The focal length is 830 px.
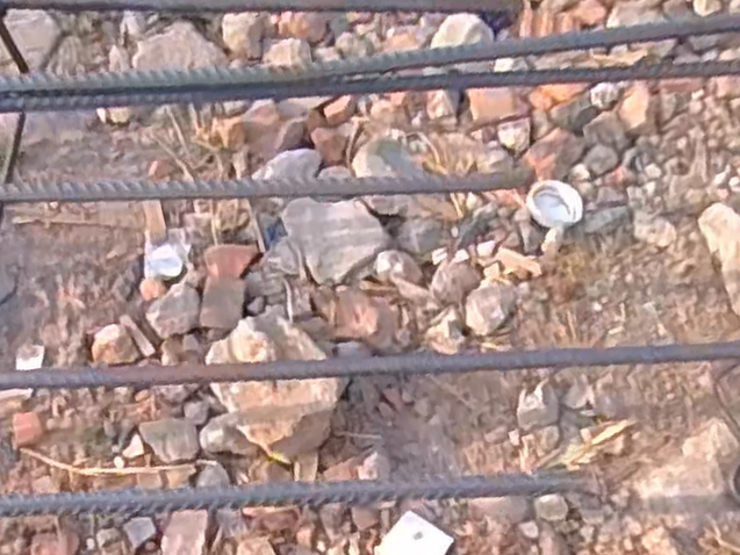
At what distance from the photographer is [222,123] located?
2.130 ft

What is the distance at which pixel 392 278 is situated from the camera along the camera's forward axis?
611mm

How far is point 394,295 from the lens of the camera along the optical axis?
60.9 cm

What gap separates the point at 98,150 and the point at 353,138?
202 mm

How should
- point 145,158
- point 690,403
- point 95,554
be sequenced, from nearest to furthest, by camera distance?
point 95,554 < point 690,403 < point 145,158

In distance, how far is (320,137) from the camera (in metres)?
0.651

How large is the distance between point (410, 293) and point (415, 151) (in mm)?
114

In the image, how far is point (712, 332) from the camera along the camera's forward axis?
1.988 feet

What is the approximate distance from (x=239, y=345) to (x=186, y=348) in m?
0.056

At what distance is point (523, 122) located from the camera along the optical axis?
2.187 feet

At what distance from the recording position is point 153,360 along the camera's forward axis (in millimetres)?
571

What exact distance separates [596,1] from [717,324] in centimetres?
28.9

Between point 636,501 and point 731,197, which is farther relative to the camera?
point 731,197

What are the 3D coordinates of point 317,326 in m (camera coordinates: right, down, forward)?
(-0.038, 0.035, 0.585)

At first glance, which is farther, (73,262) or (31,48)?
(31,48)

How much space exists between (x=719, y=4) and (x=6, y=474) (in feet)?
2.167

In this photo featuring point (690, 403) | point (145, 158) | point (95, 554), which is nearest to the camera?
point (95, 554)

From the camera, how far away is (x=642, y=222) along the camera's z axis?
64.3cm

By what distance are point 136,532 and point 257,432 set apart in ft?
0.350

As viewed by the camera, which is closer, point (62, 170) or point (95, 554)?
point (95, 554)

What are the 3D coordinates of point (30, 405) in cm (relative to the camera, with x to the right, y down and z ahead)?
(-23.6, 8.9, 56.1)

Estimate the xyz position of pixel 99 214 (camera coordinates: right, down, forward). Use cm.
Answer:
(-20.7, -4.8, 62.3)

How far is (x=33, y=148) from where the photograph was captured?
0.639 metres
